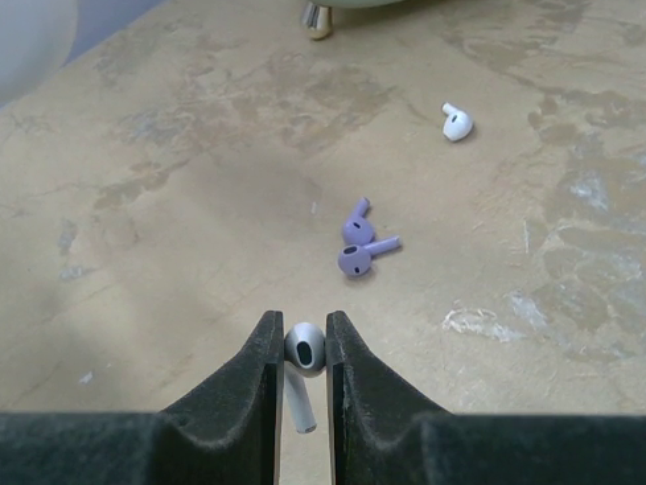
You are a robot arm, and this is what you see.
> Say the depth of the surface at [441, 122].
0.313 metres.
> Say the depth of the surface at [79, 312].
0.296 metres.
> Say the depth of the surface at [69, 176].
0.403 metres.
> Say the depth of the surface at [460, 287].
0.233 metres.
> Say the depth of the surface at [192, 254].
0.301 metres.
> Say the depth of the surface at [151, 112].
0.431 metres.
